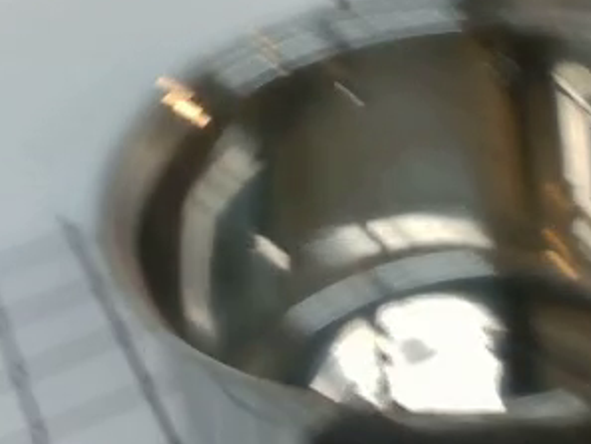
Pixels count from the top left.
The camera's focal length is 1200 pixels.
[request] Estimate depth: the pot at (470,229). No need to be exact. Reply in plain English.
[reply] The depth of the pot at (470,229) is 526 mm.
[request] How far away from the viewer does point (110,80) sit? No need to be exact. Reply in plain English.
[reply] The range from the camera to point (110,80) is 605 mm.
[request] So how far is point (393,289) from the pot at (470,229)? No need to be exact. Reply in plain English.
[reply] The distance of point (393,289) from the pot at (470,229) is about 43 mm.
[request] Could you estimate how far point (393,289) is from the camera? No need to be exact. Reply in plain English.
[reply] Relative to the camera, point (393,289) sits at a depth of 520 mm.
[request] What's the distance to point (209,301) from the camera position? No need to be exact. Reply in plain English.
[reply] The z-distance from the camera to point (209,301) is 461 mm.
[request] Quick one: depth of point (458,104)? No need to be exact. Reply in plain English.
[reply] Judging by eye, point (458,104) is 502 mm from the camera.
